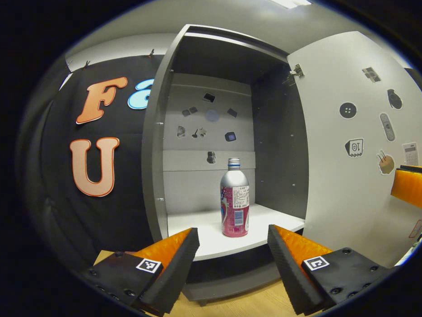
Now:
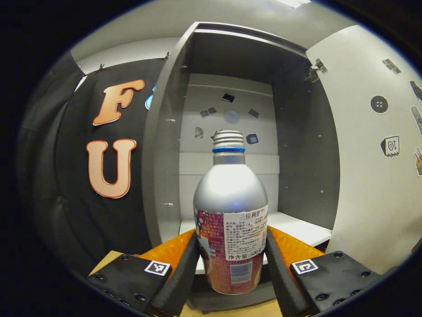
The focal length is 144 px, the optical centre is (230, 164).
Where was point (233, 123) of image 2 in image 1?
[213, 121]
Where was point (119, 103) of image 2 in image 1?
[102, 101]
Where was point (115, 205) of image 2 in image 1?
[100, 204]
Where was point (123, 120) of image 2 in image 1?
[105, 118]
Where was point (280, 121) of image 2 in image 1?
[257, 120]
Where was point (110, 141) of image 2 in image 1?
[93, 139]
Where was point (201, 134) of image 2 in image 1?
[183, 133]
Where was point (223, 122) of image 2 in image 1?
[204, 121]
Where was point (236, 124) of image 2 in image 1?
[216, 122]
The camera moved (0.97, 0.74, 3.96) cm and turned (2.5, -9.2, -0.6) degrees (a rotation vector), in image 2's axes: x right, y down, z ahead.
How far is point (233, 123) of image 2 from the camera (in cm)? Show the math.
Same point in image 1: (213, 121)
Lens distortion: too large to triangulate
Depth: about 48.9 cm
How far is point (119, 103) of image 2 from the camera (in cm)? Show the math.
Same point in image 1: (102, 101)
Lens distortion: too large to triangulate
Depth: about 52.8 cm
